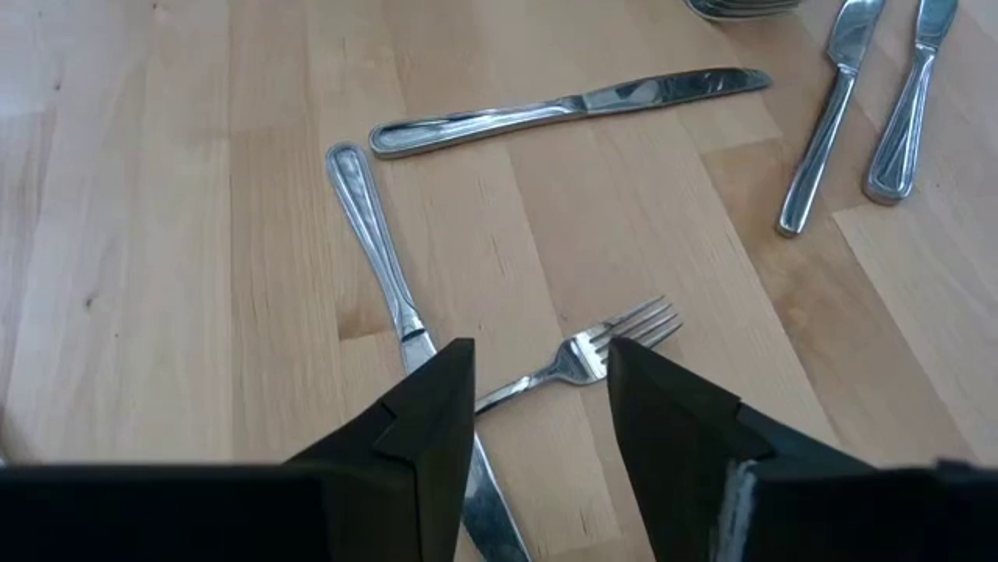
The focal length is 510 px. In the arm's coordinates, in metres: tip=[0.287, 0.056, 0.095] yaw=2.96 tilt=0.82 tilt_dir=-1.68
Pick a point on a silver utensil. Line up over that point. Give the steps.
Silver utensil: pixel (895, 161)
Going straight down, the gripper lands at: (541, 439)
Gap right in the picture ≈ 0.178 m
Gap up in the picture ≈ 0.130 m
Picture right, in the arm's axes = (cos(yaw), sin(yaw)) = (cos(2.96), sin(2.96)) = (-0.984, 0.181)
Picture up, in the arm's axes = (-sin(yaw), cos(yaw)) = (-0.181, -0.984)
Move = gap right × picture right + gap up × picture up = 0.178 × (-0.984, 0.181) + 0.130 × (-0.181, -0.984) = (-0.199, -0.096) m
Target = tip + move = (0.287, 0.056) + (-0.199, -0.096) = (0.088, -0.040) m
Distance to move = √((-0.199)² + (-0.096)²) = 0.221 m
Lined up to begin with (within 0.02 m)? 0.221 ≥ 0.02, so no
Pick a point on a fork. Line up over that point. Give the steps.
Fork: pixel (646, 325)
Going straight down, the gripper lands at: (541, 439)
Gap right in the picture ≈ 0.046 m
Gap up in the picture ≈ 0.047 m
Picture right, in the arm's axes = (cos(yaw), sin(yaw)) = (cos(2.96), sin(2.96)) = (-0.984, 0.181)
Picture up, in the arm's axes = (-sin(yaw), cos(yaw)) = (-0.181, -0.984)
Move = gap right × picture right + gap up × picture up = 0.046 × (-0.984, 0.181) + 0.047 × (-0.181, -0.984) = (-0.054, -0.038) m
Target = tip + move = (0.287, 0.056) + (-0.054, -0.038) = (0.233, 0.018) m
Distance to move = √((-0.054)² + (-0.038)²) = 0.066 m
Lined up to begin with (within 0.02 m)? 0.066 ≥ 0.02, so no
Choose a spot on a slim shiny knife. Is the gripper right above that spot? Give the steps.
Slim shiny knife: pixel (407, 138)
Going straight down, the gripper lands at: (541, 439)
Gap right in the picture ≈ -0.064 m
Gap up in the picture ≈ 0.148 m
Picture right, in the arm's axes = (cos(yaw), sin(yaw)) = (cos(2.96), sin(2.96)) = (-0.984, 0.181)
Picture up, in the arm's axes = (-sin(yaw), cos(yaw)) = (-0.181, -0.984)
Move = gap right × picture right + gap up × picture up = -0.064 × (-0.984, 0.181) + 0.148 × (-0.181, -0.984) = (0.036, -0.157) m
Target = tip + move = (0.287, 0.056) + (0.036, -0.157) = (0.323, -0.101) m
Distance to move = √(0.036² + (-0.157)²) = 0.161 m
Lined up (within 0.02 m)? 0.161 ≥ 0.02, so no
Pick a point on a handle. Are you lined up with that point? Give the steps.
Handle: pixel (805, 181)
Going straight down, the gripper lands at: (541, 439)
Gap right in the picture ≈ 0.132 m
Gap up in the picture ≈ 0.120 m
Picture right, in the arm's axes = (cos(yaw), sin(yaw)) = (cos(2.96), sin(2.96)) = (-0.984, 0.181)
Picture up, in the arm's axes = (-sin(yaw), cos(yaw)) = (-0.181, -0.984)
Move = gap right × picture right + gap up × picture up = 0.132 × (-0.984, 0.181) + 0.120 × (-0.181, -0.984) = (-0.152, -0.094) m
Target = tip + move = (0.287, 0.056) + (-0.152, -0.094) = (0.135, -0.038) m
Distance to move = √((-0.152)² + (-0.094)²) = 0.179 m
Lined up (within 0.02 m)? 0.179 ≥ 0.02, so no
